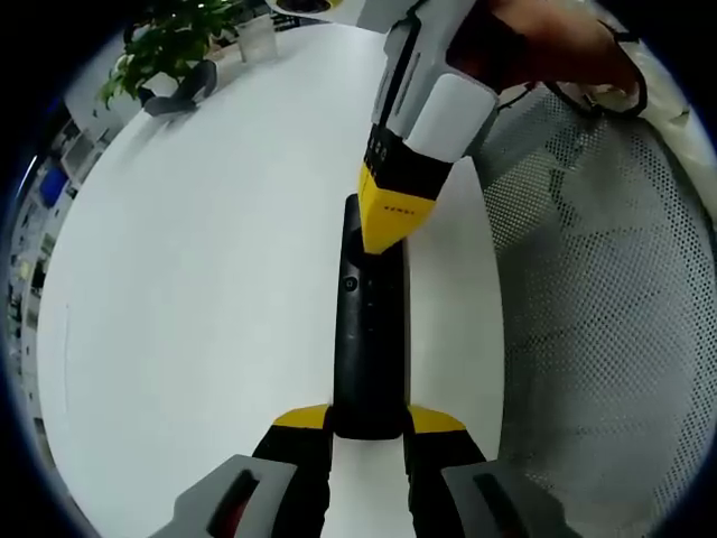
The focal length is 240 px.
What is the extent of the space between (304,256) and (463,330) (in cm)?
11.5

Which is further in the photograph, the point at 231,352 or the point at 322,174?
the point at 322,174

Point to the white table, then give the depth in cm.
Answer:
(203, 281), 14.9 cm

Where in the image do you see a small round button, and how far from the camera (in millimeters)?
(352, 283), 138 millimeters

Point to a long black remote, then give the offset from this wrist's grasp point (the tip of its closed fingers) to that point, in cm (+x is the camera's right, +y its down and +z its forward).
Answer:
[366,336], offset (0.1, -2.3, 0.4)

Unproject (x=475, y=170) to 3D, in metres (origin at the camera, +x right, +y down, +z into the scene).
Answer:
(0.096, -0.106, 0.183)

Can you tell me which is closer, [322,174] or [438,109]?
[438,109]

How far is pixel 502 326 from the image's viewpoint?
5.51 inches

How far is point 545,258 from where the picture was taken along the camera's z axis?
153 millimetres

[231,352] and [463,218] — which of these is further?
[463,218]

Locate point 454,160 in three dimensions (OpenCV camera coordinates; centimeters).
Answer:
(3.0, -4.5, 7.2)

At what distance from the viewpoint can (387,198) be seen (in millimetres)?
93

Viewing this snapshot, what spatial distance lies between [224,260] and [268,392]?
0.101m

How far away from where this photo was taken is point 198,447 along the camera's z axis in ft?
0.358

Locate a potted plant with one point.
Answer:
[168,45]

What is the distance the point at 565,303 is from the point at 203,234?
11.60 inches

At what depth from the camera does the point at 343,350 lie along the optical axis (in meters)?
0.128

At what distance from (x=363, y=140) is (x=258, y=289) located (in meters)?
0.163

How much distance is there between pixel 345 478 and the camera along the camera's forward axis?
11.1 cm

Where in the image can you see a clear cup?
[258, 38]

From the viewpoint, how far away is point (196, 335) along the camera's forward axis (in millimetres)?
136

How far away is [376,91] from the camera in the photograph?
23.3 cm

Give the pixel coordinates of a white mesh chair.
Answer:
(605, 281)
